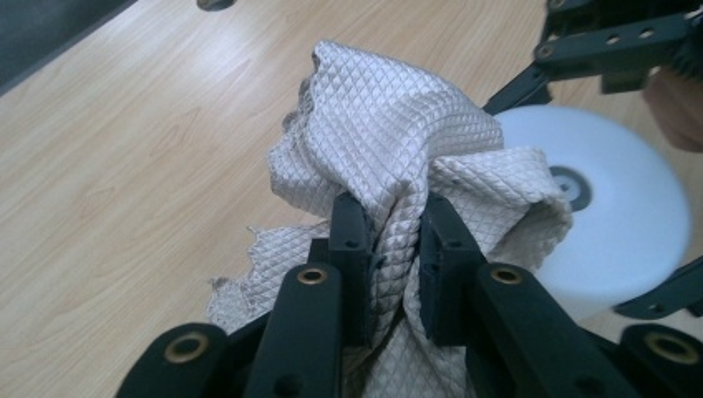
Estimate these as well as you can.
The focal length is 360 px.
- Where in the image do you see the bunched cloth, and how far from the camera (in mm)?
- (398, 141), 96 mm
